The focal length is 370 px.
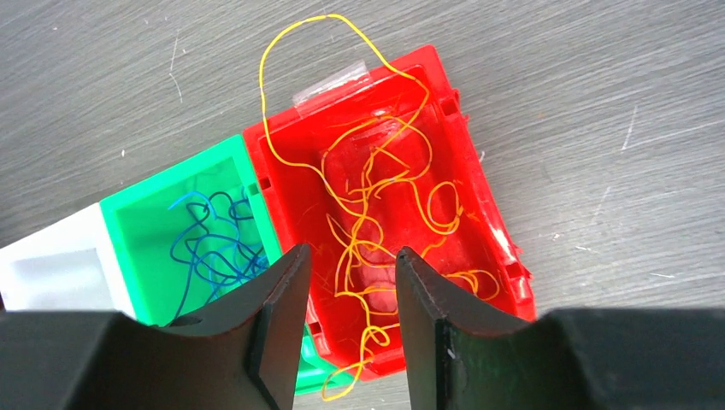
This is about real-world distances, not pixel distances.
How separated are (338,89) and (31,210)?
14.87 inches

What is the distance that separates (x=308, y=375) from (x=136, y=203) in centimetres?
16.7

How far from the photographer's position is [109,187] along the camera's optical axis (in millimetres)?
349

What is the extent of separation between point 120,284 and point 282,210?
135 mm

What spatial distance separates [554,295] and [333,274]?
151 millimetres

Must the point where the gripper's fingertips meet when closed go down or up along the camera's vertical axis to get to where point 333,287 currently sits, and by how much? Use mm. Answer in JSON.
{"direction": "down", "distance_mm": 33}

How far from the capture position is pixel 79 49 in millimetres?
351

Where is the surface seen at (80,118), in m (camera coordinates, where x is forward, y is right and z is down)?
(0.355, -0.269, -0.089)

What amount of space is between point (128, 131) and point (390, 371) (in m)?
0.310

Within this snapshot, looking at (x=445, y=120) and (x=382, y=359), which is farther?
(x=382, y=359)

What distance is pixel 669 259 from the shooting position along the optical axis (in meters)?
0.231

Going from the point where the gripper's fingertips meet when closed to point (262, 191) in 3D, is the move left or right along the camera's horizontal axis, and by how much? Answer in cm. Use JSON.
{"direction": "left", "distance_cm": 5.2}

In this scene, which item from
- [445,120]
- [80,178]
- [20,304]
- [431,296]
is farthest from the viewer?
[80,178]

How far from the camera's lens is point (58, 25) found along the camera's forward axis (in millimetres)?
355

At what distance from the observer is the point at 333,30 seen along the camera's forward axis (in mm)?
282

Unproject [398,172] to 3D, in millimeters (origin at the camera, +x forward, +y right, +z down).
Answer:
(269, 30, -27)

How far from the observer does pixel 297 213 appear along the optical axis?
22.7 cm

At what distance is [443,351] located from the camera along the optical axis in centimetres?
6.6

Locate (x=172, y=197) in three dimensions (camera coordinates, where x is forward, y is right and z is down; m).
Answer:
(0.254, -0.128, -0.008)

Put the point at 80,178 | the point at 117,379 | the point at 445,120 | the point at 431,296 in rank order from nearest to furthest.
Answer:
the point at 117,379 < the point at 431,296 < the point at 445,120 < the point at 80,178

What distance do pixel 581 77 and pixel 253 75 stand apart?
242mm

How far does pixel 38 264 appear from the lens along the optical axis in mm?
301

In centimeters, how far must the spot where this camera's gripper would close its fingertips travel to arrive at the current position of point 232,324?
8.2

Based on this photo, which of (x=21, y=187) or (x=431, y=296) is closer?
(x=431, y=296)

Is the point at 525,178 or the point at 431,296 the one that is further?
the point at 525,178

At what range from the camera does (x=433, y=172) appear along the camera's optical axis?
26.0cm

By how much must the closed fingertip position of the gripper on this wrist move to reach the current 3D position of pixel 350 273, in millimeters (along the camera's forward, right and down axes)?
(118, -3, 28)
